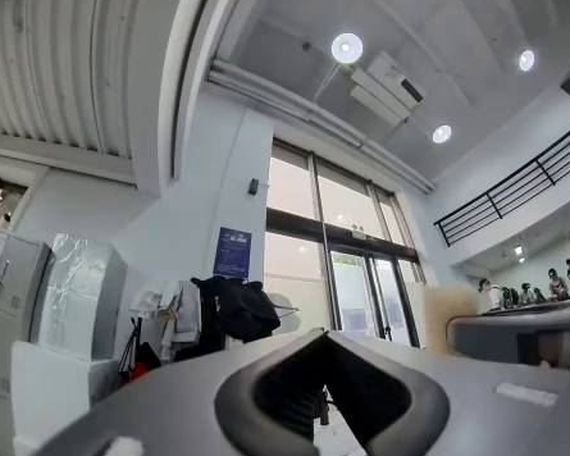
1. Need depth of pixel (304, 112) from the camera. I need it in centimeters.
338.0
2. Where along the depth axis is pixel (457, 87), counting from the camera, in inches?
118.1
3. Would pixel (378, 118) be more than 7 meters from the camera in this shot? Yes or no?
no
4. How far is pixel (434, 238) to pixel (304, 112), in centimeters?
451.3
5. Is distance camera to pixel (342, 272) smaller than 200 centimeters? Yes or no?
no
